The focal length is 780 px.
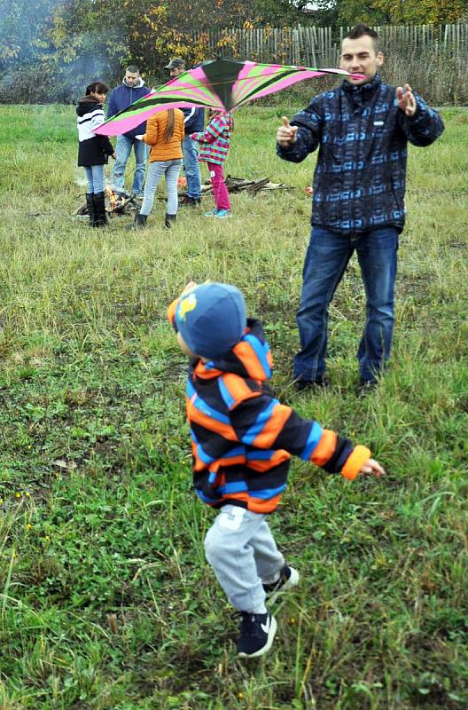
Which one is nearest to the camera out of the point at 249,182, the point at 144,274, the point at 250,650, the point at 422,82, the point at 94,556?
the point at 250,650

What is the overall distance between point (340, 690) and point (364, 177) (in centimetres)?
267

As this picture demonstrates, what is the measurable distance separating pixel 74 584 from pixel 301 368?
1.98 m

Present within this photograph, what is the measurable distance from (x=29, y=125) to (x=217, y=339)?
1641 centimetres

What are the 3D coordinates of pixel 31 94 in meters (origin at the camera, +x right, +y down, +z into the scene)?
(-6.49, -8.33, 25.02)

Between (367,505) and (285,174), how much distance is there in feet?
29.8

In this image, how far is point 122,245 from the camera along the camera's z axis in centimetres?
807

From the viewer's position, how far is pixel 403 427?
4.05 meters

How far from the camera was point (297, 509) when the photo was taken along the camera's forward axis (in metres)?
3.55

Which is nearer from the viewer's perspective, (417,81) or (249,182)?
(249,182)

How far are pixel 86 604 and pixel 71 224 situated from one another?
7.06 meters

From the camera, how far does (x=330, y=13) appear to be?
1411 inches

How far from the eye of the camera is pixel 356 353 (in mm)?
5121

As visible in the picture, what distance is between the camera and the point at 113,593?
318 centimetres

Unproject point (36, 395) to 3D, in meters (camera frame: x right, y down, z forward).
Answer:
(-1.22, 0.25, 4.83)

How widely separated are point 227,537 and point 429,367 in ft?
7.92

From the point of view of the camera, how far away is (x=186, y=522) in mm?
3453

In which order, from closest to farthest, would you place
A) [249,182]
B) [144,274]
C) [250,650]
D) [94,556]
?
[250,650] → [94,556] → [144,274] → [249,182]

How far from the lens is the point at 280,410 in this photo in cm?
250

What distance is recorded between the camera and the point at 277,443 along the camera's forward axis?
8.20 ft

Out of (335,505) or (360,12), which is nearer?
(335,505)

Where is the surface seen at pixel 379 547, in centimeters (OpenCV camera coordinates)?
(60, 79, 323)

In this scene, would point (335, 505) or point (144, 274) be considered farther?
point (144, 274)
